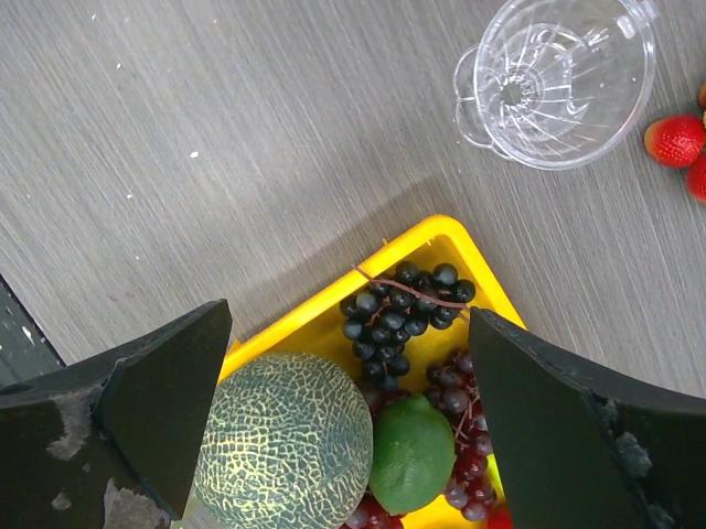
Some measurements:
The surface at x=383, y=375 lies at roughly 0.361 meters from the camera.
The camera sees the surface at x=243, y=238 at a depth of 0.349 meters.
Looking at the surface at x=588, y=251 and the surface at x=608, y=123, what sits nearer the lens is the surface at x=608, y=123.
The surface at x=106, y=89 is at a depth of 0.317 meters.
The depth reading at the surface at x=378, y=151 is 0.335 meters.
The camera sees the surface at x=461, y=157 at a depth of 0.339 meters.
